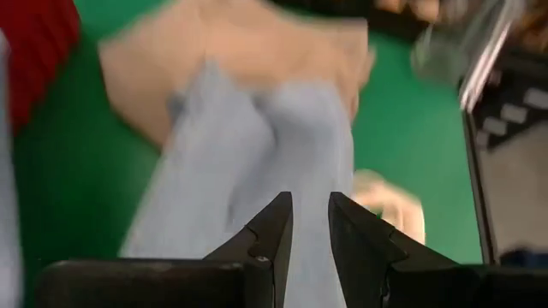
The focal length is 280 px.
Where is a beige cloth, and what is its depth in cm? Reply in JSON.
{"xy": [275, 48], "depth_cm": 37.2}
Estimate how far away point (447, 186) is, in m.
0.342
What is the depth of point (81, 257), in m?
0.246
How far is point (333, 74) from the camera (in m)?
0.365
